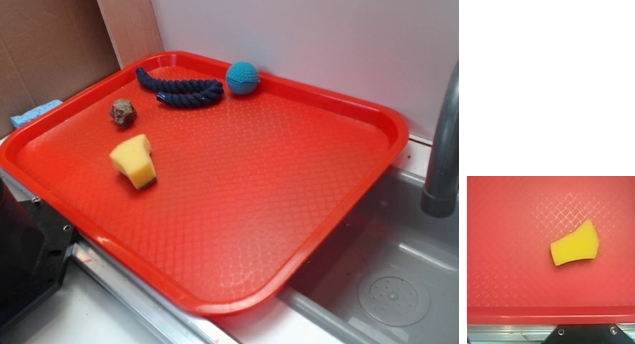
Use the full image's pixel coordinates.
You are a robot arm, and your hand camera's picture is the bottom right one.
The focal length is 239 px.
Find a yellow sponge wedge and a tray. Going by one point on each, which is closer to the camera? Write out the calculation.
Yellow sponge wedge: at (574, 245), depth: about 26.8 cm
Tray: at (491, 228), depth: about 29.5 cm
Depths: 26.8 < 29.5
Closer: yellow sponge wedge
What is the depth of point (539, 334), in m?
0.289
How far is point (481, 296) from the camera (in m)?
0.289
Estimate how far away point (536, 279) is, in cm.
29.2
